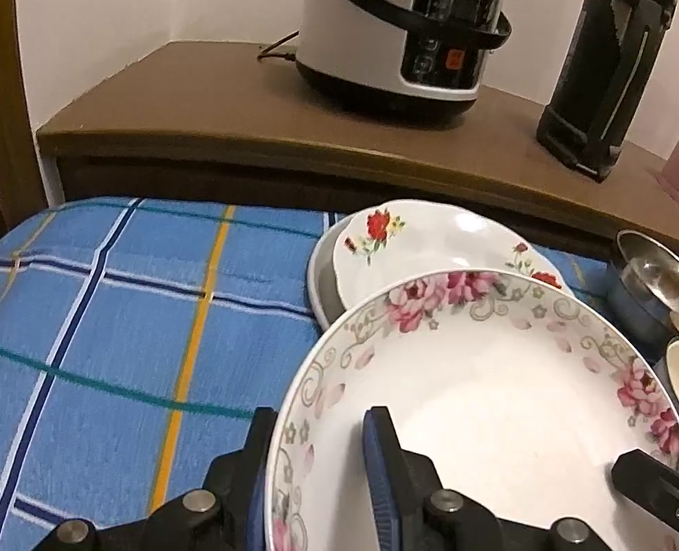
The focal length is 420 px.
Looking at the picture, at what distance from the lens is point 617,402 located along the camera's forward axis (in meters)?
0.152

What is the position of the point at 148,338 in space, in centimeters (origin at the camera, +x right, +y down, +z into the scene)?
(-10.9, 3.5, 22.2)

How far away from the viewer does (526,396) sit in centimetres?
15.7

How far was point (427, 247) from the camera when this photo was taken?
0.310 metres

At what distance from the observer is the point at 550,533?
0.210 feet

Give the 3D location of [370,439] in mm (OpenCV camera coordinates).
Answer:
(9, 44, 109)

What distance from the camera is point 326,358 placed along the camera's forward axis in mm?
119

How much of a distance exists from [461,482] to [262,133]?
0.304 meters

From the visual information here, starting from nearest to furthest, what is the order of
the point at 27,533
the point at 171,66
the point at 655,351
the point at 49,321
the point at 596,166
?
the point at 27,533
the point at 49,321
the point at 655,351
the point at 596,166
the point at 171,66

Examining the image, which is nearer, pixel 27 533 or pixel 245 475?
pixel 245 475

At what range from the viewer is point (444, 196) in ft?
1.231

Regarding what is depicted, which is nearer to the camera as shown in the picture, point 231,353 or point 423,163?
point 231,353

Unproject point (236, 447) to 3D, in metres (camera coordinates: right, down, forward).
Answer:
(-0.049, 0.082, 0.185)

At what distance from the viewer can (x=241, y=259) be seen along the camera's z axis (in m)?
0.279

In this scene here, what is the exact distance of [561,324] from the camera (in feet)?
0.538

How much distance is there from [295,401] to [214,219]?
0.232 meters

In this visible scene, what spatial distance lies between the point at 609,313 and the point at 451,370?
260 millimetres

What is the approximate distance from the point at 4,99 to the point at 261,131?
228mm

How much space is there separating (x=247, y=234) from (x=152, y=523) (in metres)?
0.250

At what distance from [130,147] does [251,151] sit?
0.366ft

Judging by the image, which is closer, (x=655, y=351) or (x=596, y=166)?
(x=655, y=351)

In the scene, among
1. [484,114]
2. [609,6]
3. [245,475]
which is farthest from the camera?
[484,114]

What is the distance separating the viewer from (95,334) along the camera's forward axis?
216mm
